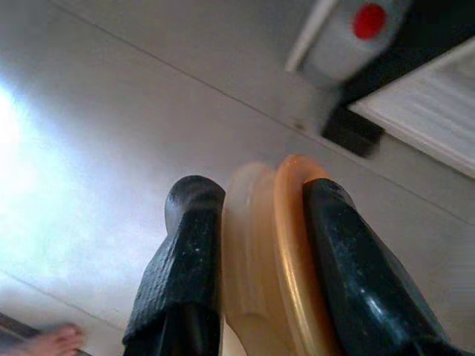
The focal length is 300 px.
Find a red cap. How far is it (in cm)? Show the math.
Location: (356, 33)
Edge pixels: (355, 15), (382, 28)
Size in pixels = sqrt((382 - 355)^2 + (28 - 15)^2) = 30 px
Physical size ≈ 4.3 cm
Distance from the camera = focal length * physical size / size in pixels = 300 * 4.3 / 30 = 43.0 cm
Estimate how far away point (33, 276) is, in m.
0.668
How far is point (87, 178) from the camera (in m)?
0.670
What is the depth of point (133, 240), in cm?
66.7
